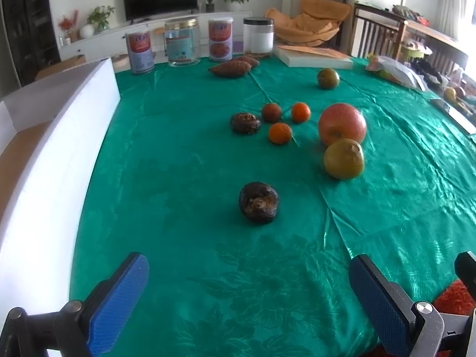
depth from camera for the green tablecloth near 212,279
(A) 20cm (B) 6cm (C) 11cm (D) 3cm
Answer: A
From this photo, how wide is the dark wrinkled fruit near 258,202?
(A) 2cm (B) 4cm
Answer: B
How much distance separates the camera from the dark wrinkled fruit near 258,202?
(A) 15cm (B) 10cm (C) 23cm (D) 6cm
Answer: C
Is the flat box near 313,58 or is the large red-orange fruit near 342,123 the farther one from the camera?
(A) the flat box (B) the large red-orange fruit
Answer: A
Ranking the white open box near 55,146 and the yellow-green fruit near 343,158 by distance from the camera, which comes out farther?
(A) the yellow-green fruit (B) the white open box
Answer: A
